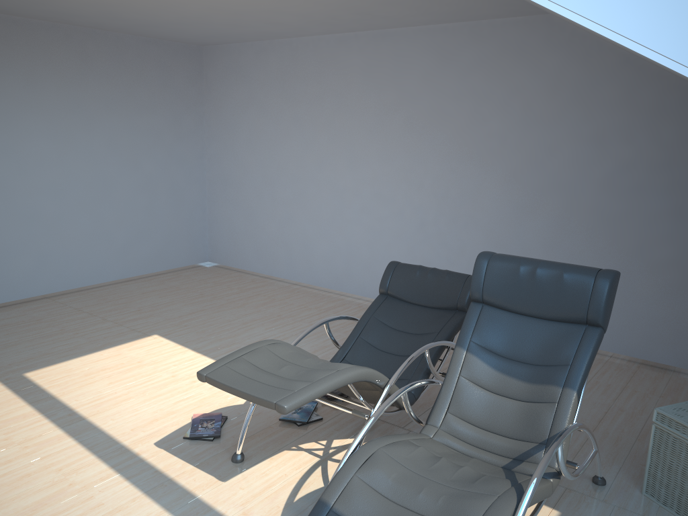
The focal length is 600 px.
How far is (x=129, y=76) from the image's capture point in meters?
7.04

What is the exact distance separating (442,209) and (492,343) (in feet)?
10.0

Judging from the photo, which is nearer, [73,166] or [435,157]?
[435,157]

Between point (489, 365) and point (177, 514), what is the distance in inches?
69.3

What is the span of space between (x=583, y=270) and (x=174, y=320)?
417 centimetres

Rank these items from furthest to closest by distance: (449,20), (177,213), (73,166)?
1. (177,213)
2. (73,166)
3. (449,20)

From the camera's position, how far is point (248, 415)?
3.51m

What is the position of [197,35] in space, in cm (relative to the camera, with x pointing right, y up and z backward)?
(-170, 257, -688)

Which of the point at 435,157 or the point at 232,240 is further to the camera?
the point at 232,240

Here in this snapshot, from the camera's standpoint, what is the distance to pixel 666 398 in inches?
176

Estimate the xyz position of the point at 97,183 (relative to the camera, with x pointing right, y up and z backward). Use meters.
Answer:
(-2.86, 0.86, -6.91)

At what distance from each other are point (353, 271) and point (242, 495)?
394cm

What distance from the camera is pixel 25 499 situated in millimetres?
3078

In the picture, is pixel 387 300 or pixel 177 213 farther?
pixel 177 213

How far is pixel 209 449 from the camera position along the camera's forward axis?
3.60m

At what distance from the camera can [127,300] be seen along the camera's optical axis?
660 cm

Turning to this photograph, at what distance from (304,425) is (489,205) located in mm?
2966

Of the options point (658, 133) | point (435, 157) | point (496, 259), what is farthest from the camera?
point (435, 157)

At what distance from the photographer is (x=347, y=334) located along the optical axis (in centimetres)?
570

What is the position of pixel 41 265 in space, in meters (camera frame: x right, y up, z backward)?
(-3.31, -0.08, -6.54)

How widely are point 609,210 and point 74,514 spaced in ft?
14.9

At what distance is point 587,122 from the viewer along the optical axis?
16.8ft

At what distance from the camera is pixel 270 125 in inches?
288
